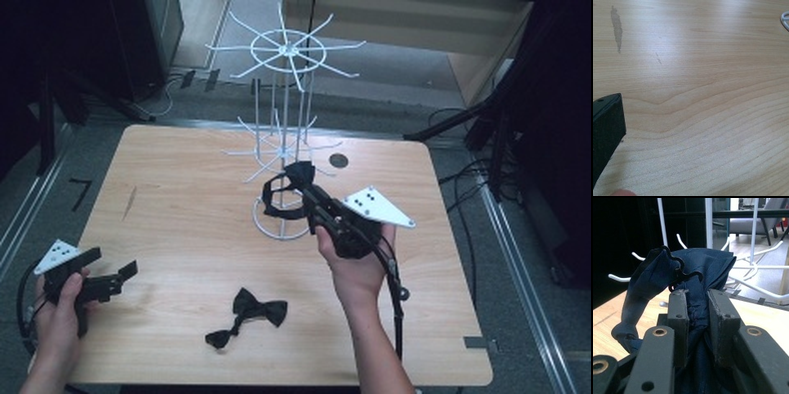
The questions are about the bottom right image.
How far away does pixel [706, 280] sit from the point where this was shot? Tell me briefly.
Pixel [706, 280] is at a depth of 11.0 cm.
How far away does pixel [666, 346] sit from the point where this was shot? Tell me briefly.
Pixel [666, 346] is at a depth of 6.1 cm.
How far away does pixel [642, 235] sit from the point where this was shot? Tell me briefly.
Pixel [642, 235] is at a depth of 140.7 cm.
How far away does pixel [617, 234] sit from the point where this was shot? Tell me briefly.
Pixel [617, 234] is at a depth of 122.0 cm.
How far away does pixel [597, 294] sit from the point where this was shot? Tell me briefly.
Pixel [597, 294] is at a depth of 118.7 cm.
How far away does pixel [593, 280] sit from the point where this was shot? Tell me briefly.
Pixel [593, 280] is at a depth of 113.5 cm.
